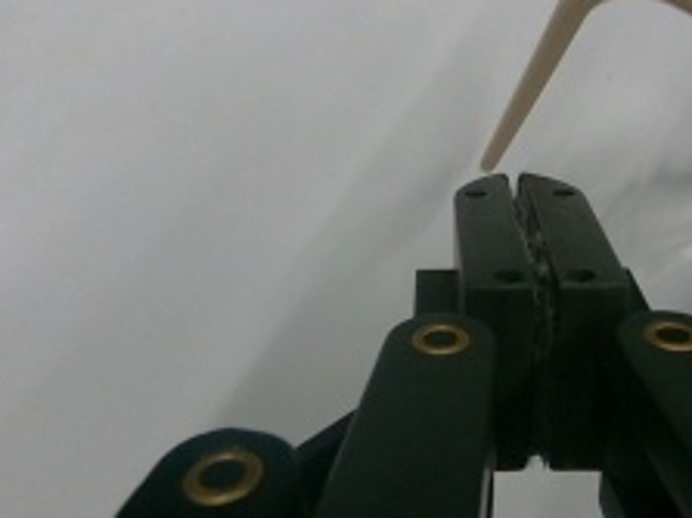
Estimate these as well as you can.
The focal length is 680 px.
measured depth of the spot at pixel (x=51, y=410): 14.9 cm
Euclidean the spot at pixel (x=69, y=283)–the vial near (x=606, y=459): No vial in view
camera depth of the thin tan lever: 10.2 cm
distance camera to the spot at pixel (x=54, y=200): 16.9 cm
